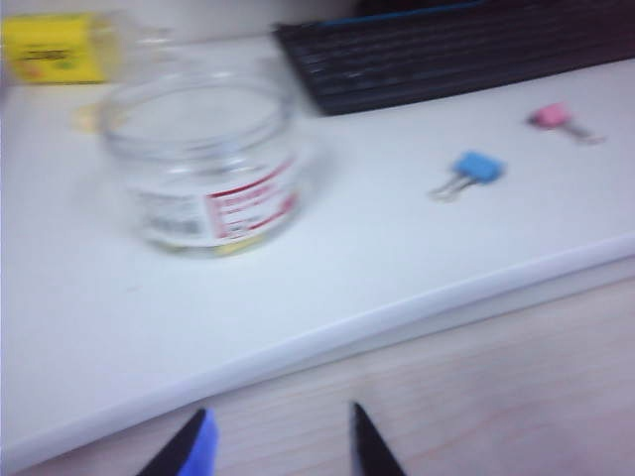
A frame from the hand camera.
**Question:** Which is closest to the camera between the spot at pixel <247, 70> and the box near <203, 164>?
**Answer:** The box near <203, 164>.

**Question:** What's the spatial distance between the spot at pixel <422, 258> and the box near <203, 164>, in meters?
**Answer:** 0.118 m.

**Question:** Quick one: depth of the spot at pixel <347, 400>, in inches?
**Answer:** 9.2 in.

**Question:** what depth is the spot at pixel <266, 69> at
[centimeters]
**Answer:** 43.9 cm.

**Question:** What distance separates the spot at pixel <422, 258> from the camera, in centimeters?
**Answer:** 23.3 cm.

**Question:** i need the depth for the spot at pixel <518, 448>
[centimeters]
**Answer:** 21.4 cm.

